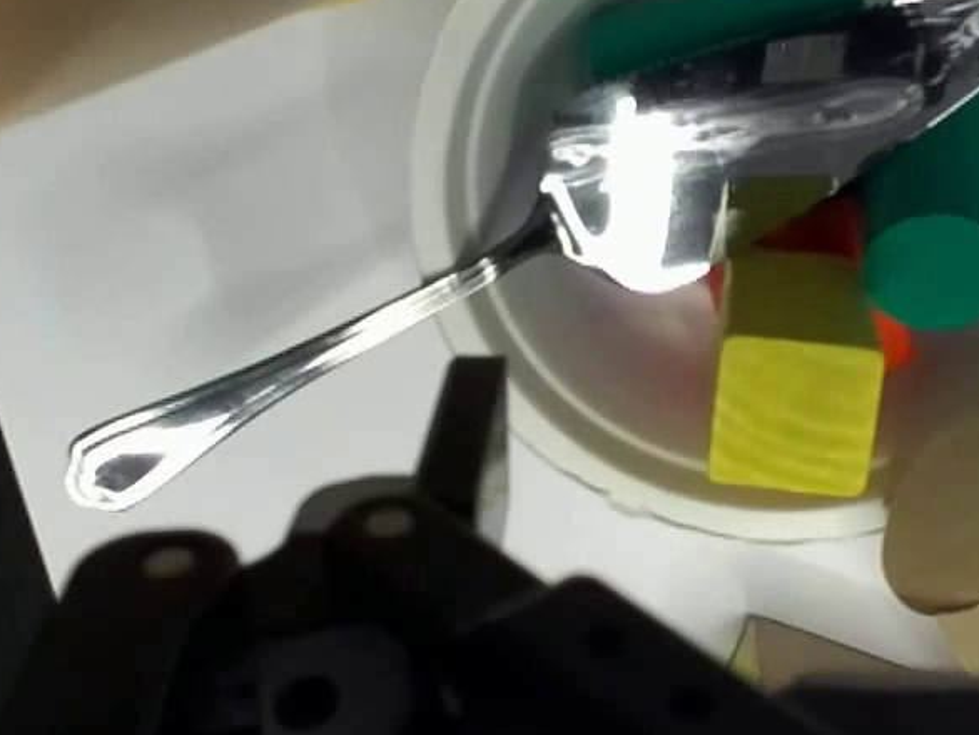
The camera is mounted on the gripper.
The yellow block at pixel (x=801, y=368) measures 2.9 cm across.
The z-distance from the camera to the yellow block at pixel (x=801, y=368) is 21.7 cm.
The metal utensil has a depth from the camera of 25.4 cm.
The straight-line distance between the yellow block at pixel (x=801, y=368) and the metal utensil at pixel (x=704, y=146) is 5.8 cm.
